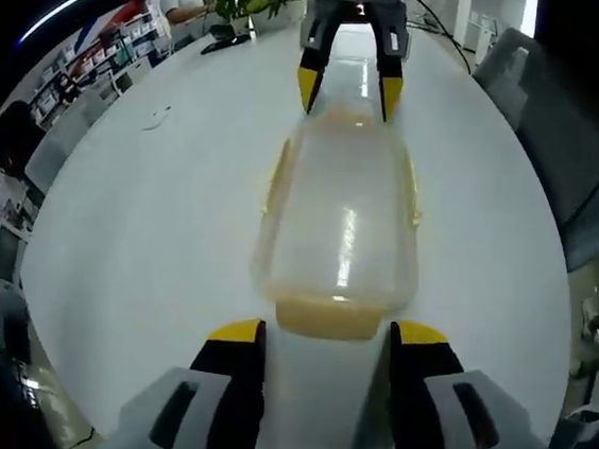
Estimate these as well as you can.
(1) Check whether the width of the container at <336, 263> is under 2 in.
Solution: No
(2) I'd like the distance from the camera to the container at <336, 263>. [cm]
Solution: 14.9 cm
